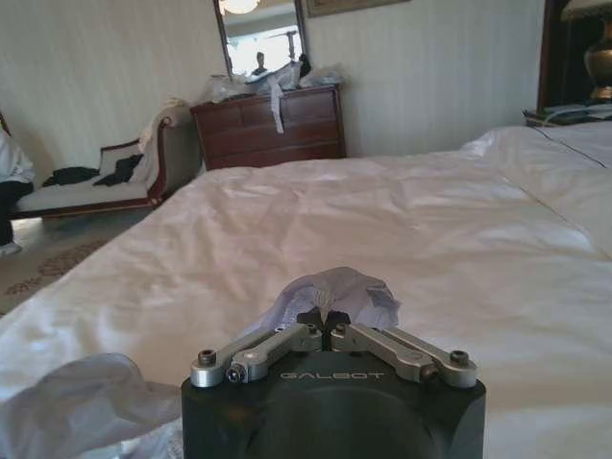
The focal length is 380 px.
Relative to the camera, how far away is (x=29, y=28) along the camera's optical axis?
3.35m

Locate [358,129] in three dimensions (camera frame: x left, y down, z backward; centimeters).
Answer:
(-47.1, -89.8, -336.7)

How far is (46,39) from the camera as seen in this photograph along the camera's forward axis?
337.4 centimetres

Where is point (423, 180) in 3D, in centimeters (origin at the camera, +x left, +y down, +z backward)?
(-34.5, -14.6, -111.0)

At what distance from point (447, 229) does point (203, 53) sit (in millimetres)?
3186

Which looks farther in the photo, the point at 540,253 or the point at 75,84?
the point at 75,84

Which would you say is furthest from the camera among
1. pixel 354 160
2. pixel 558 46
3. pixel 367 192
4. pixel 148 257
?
pixel 558 46

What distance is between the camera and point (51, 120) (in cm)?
365.5

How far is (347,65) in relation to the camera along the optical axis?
3179mm

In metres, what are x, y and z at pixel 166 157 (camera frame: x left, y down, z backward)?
(1.081, -0.564, -2.900)

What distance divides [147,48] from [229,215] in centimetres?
300.6

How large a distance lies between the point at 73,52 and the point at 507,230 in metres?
4.02

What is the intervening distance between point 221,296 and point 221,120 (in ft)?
8.55

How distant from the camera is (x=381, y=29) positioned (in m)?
3.05

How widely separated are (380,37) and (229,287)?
3.04 m

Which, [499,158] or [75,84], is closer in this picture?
[499,158]

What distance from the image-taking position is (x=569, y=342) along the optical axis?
0.41 meters

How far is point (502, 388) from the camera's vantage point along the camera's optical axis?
0.38 m

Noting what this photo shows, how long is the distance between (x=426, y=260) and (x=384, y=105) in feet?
9.51

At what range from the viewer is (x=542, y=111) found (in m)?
1.94

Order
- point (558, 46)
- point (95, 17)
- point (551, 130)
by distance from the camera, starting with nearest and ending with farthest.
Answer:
point (551, 130), point (558, 46), point (95, 17)

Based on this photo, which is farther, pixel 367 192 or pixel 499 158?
pixel 499 158

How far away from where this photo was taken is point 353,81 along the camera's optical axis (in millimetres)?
3221
